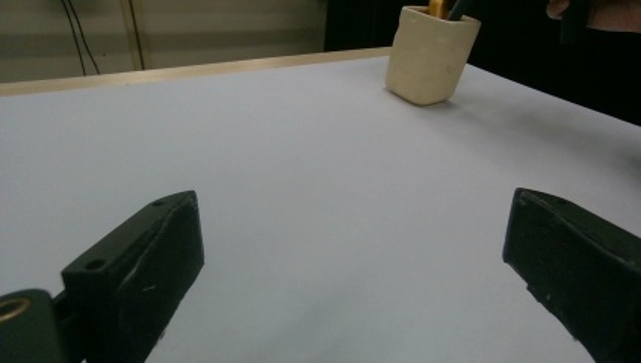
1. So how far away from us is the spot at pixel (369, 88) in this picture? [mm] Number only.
473
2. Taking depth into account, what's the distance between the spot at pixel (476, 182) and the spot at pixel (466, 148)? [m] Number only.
0.064
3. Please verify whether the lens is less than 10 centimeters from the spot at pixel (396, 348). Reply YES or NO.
NO.
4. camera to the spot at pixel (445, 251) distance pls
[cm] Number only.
23.7
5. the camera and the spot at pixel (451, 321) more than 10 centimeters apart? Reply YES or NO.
YES.
